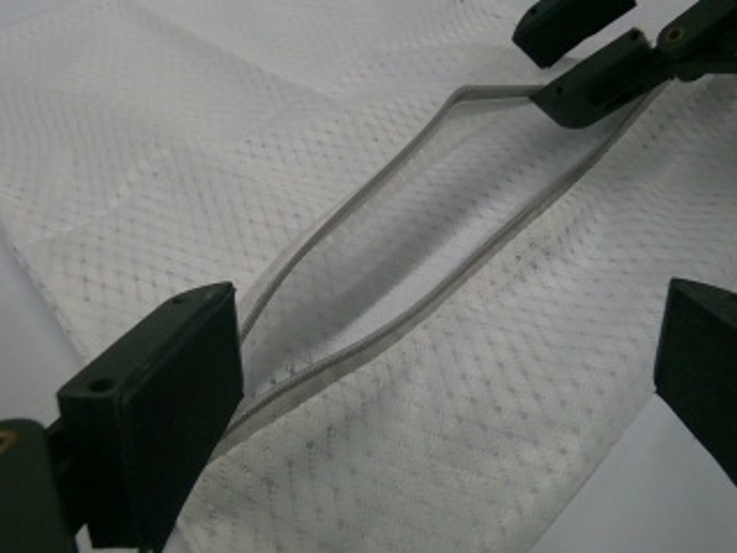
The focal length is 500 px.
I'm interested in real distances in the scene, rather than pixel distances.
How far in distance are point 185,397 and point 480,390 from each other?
90 millimetres

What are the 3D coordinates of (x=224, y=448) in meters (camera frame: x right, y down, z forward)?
(-0.039, 0.046, 0.137)

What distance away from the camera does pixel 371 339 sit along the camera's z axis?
15.7 cm

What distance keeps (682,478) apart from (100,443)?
13.2 cm

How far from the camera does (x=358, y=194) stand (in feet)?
0.63

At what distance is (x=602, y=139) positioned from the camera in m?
0.20

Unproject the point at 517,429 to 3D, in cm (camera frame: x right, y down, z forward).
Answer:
(4.1, 4.2, 13.5)

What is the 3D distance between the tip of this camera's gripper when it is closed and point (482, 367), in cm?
4.4

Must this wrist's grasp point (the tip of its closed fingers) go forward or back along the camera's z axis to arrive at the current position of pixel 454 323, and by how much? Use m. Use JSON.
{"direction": "forward", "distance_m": 0.045}

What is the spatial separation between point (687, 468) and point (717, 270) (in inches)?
2.85

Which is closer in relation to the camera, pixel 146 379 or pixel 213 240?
pixel 146 379

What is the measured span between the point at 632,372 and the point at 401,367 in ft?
0.22

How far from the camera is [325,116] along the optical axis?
232mm

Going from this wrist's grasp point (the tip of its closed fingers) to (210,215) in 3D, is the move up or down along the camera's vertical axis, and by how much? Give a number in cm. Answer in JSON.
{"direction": "up", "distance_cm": 3.1}

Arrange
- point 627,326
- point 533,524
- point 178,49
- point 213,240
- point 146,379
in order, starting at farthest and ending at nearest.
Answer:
point 178,49 > point 213,240 > point 627,326 > point 533,524 > point 146,379

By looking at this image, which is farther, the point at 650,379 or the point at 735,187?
the point at 735,187

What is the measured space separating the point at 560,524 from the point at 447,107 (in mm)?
171

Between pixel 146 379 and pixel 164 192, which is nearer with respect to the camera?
pixel 146 379

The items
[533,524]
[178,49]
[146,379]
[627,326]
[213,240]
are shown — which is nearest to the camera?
[146,379]

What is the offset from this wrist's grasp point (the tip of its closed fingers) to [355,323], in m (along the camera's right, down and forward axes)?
(-0.020, 0.008, 0.049)

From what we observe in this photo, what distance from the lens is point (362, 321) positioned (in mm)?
162

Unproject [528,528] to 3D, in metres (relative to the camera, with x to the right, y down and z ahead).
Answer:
(0.039, 0.062, 0.120)

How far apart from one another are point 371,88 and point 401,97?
0.057ft

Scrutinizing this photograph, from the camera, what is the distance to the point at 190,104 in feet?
0.82

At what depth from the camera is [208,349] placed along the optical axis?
8.7 cm

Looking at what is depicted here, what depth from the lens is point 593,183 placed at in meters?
0.19

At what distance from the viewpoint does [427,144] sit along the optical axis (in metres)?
0.21
